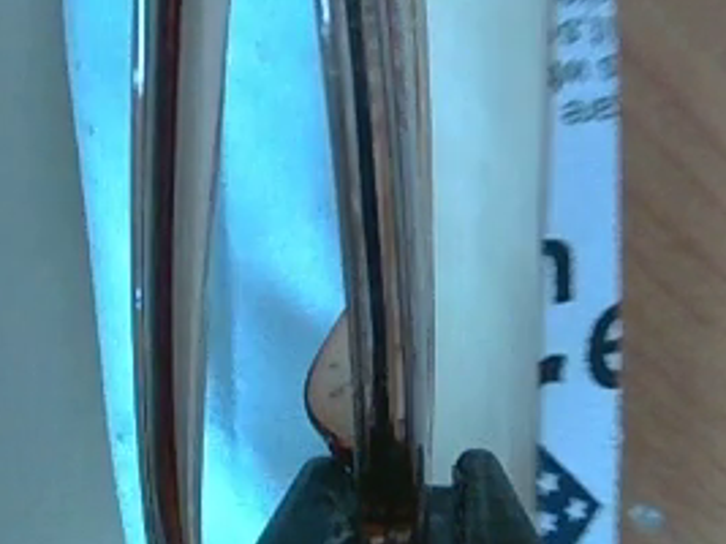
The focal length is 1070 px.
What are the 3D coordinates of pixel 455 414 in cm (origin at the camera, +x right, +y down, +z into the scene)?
(1.0, 1.5, 11.6)

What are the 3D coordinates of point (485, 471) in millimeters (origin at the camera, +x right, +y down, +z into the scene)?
(10, 16, 87)

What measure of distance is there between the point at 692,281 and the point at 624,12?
0.04 m

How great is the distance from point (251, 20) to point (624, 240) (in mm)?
63

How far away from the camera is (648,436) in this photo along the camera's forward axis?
0.16 m

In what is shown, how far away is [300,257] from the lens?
12.6 centimetres

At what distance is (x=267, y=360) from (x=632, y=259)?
0.189ft

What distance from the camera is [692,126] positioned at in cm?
14.9

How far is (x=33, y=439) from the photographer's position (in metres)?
0.12

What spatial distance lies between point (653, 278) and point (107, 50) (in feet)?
0.27

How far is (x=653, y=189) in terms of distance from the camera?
15.1cm

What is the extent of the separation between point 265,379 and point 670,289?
0.204 ft

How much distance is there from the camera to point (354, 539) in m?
0.08

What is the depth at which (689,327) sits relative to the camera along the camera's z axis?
0.506 ft

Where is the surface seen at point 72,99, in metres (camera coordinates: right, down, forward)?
(-0.033, -0.020, 0.119)

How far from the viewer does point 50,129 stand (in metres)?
0.12

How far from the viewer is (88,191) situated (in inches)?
4.76
